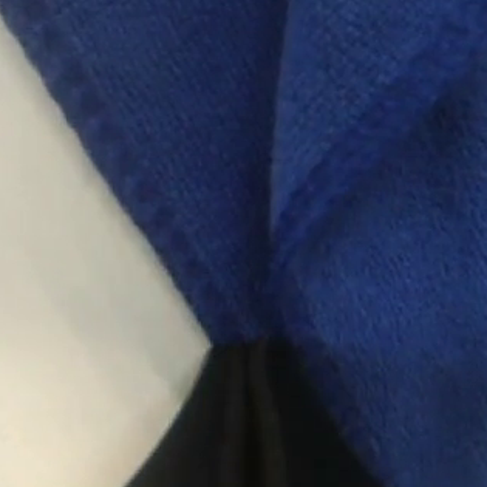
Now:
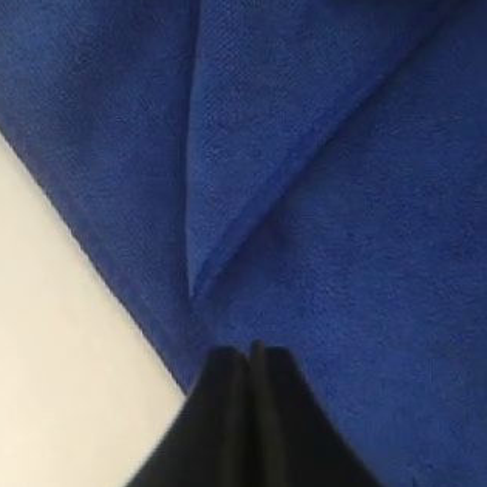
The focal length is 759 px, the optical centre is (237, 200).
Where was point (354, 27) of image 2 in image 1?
out of view
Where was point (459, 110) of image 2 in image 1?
out of view
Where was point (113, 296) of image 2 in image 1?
[123, 208]
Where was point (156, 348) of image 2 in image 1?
[200, 309]
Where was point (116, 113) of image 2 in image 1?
out of view
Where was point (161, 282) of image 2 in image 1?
[219, 194]
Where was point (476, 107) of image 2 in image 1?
out of view
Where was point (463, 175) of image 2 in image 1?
out of view
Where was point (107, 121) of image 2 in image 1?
out of view
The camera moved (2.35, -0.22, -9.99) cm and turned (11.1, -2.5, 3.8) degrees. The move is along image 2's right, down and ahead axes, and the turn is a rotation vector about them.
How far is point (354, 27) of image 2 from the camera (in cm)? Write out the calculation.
In image 1: out of view, so can't triangulate
Estimated depth ≈ 20.5 cm
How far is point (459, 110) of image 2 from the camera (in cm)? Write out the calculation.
In image 1: out of view, so can't triangulate
Estimated depth ≈ 21.5 cm
